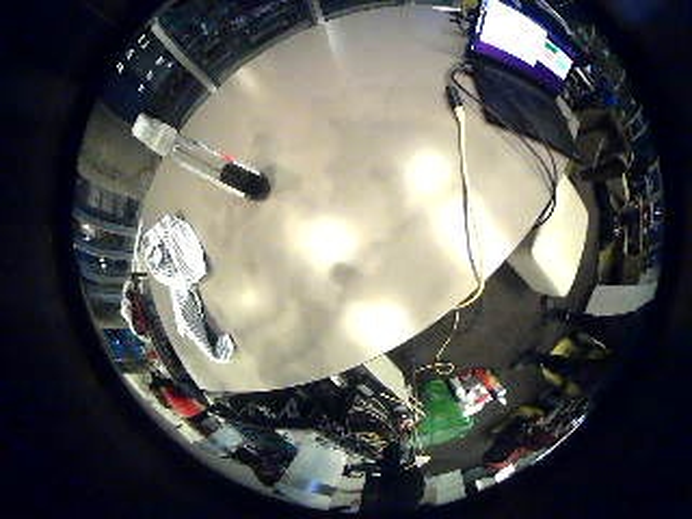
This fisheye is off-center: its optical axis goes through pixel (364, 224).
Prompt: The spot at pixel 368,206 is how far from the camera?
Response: Roughly 23.4 centimetres

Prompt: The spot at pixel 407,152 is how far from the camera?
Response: Roughly 24.3 centimetres

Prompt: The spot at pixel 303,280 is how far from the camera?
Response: Roughly 22.4 centimetres

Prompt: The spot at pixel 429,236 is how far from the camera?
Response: Roughly 21.8 centimetres

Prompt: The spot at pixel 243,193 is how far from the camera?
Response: Roughly 20.5 centimetres

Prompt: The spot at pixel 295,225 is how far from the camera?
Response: Roughly 23.9 centimetres

